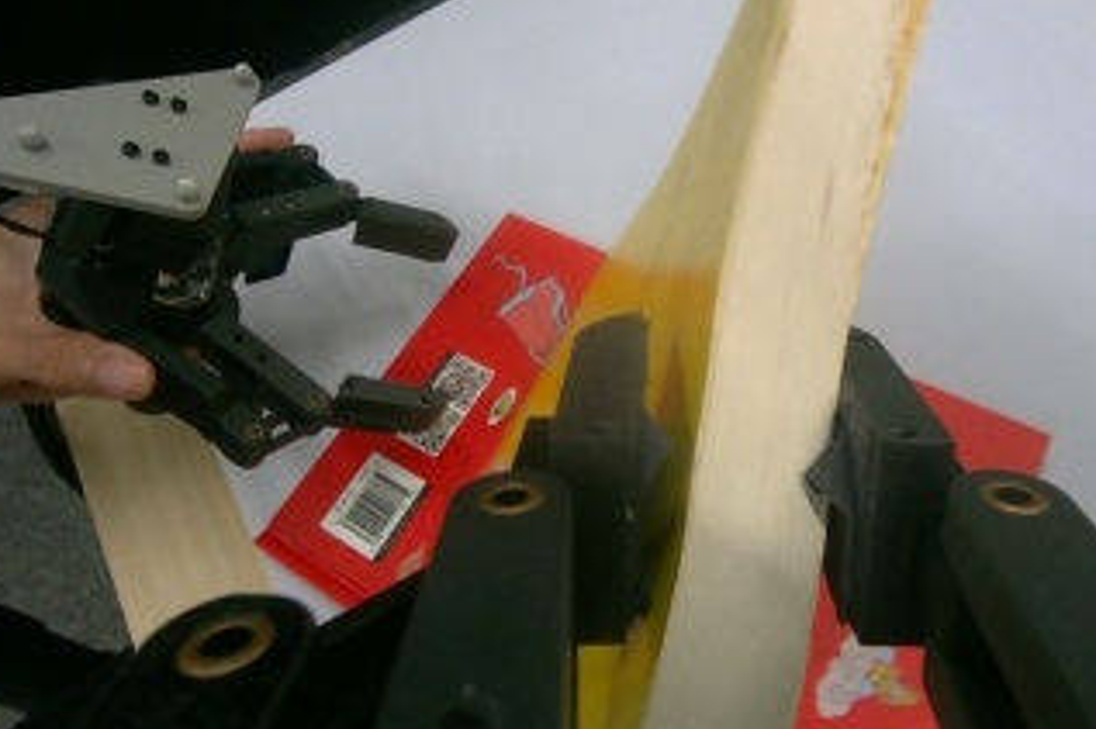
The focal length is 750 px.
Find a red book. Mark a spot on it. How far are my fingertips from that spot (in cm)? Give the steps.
Where the fingertips would meet: pixel (711, 369), depth ~ 11.2 cm
Red book: pixel (350, 533), depth ~ 28.1 cm
Ahead = object depth - fingertip depth = 28.1 - 11.2 = 16.9 cm
Right of the fingertips ~ -12.2 cm
Down from the fingertips ~ 7.2 cm
Straight-line distance = sqrt(ahead**2 + right**2 + down**2) = sqrt(16.9**2 + (-12.2)**2 + 7.2**2) = 22.1 cm
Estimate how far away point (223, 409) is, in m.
0.24
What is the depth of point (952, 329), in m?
0.31
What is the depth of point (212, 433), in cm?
24.2
